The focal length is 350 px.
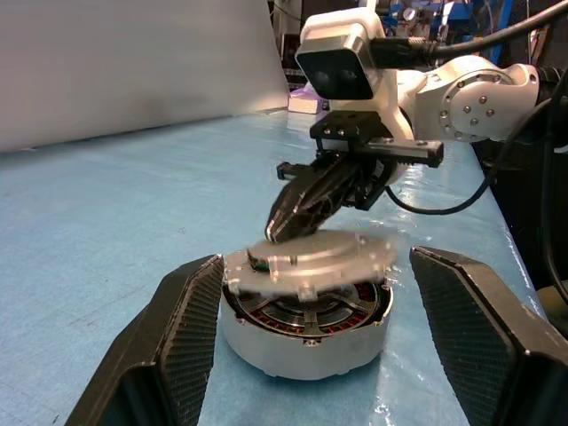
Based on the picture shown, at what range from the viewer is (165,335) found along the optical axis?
2.65 inches

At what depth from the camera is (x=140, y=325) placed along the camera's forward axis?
7.0cm

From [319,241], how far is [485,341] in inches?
4.62

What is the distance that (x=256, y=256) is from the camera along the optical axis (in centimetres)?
17.0

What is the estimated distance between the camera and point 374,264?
0.555 ft

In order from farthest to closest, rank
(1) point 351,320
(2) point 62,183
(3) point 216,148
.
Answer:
(3) point 216,148 > (2) point 62,183 > (1) point 351,320

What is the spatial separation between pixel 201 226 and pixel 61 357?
16.9 cm

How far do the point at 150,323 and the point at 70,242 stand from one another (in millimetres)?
260

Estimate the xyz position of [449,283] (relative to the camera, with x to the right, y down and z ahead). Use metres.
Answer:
(0.040, 0.016, 0.084)

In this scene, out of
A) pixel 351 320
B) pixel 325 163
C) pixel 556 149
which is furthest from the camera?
pixel 556 149

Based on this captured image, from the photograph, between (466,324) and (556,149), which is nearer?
(466,324)

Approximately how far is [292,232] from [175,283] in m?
0.111

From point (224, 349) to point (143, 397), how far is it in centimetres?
13.3

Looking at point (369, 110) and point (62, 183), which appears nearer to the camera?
point (369, 110)

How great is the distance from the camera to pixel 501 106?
252 mm

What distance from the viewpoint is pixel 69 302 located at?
216 millimetres

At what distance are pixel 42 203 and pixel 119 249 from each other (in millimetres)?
147

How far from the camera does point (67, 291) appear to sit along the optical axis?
22.5cm

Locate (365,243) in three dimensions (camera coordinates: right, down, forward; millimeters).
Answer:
(42, 14, 183)

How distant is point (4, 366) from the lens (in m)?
0.169

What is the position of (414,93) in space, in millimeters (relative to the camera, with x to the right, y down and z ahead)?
(101, -95, 268)

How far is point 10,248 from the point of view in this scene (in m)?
0.272

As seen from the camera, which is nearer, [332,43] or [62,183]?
[332,43]
